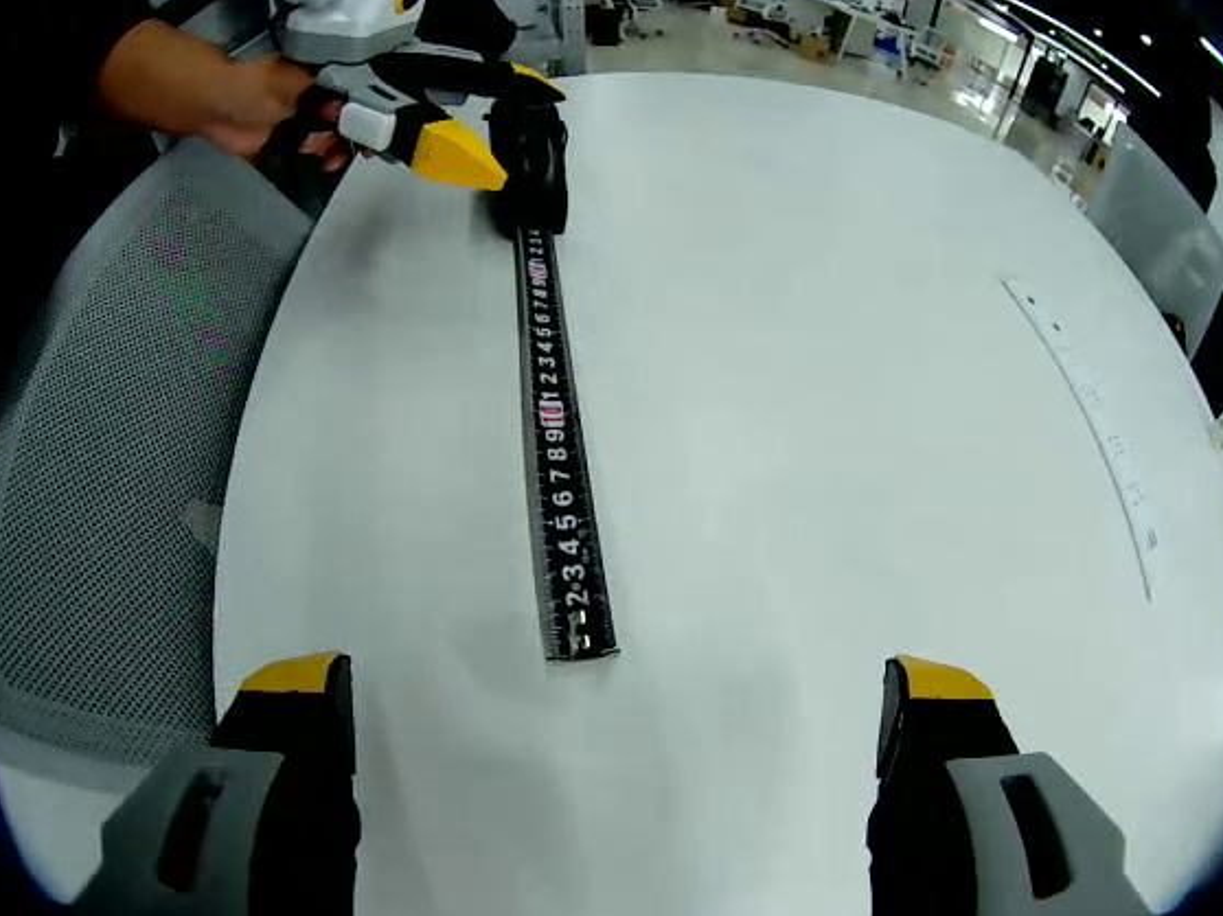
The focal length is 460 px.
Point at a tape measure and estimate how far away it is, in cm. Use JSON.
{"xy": [577, 610], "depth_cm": 15.8}
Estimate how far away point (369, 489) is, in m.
0.189
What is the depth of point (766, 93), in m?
0.417
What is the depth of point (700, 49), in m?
2.466
